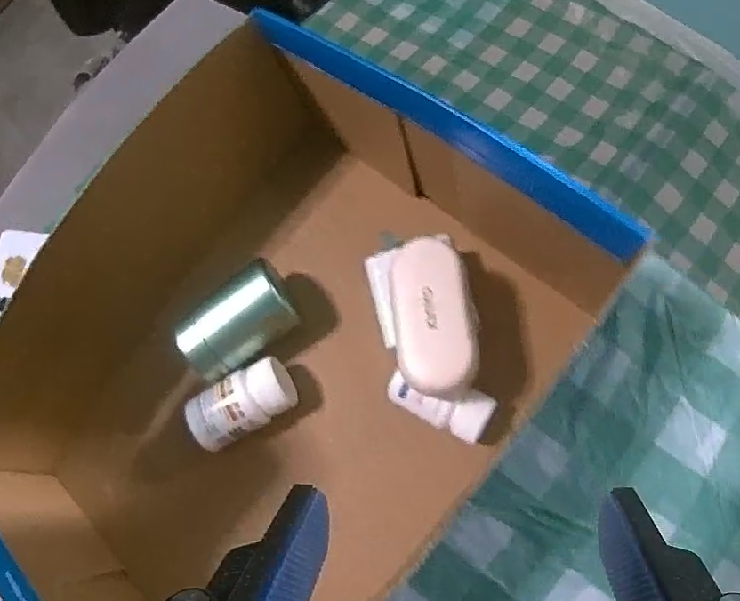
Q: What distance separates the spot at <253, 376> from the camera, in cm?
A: The spot at <253, 376> sits about 28.0 cm away.
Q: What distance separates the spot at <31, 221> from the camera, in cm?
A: The spot at <31, 221> sits about 40.4 cm away.
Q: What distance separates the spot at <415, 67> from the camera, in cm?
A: The spot at <415, 67> sits about 78.4 cm away.
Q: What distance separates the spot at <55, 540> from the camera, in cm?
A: The spot at <55, 540> sits about 26.5 cm away.
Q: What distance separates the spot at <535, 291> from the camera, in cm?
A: The spot at <535, 291> sits about 28.9 cm away.
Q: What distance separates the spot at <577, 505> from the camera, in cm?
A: The spot at <577, 505> sits about 25.2 cm away.
